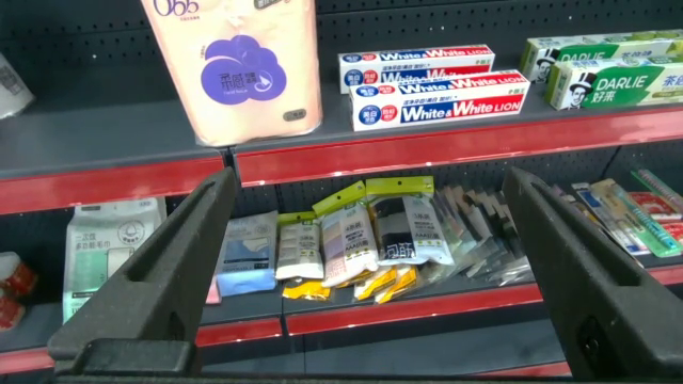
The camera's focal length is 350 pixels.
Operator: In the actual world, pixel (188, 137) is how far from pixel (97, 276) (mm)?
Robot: 467 millimeters
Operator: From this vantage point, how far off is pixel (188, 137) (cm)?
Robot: 43 centimeters
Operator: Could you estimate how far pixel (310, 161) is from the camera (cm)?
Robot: 41 centimeters
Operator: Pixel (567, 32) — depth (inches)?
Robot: 26 inches
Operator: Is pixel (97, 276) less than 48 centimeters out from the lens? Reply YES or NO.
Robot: NO
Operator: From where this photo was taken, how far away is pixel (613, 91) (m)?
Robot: 0.43 meters
